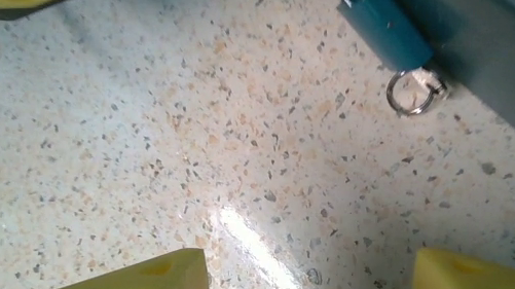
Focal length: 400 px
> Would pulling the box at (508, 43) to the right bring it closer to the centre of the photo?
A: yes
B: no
B
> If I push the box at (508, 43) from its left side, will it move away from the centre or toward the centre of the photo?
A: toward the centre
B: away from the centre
B
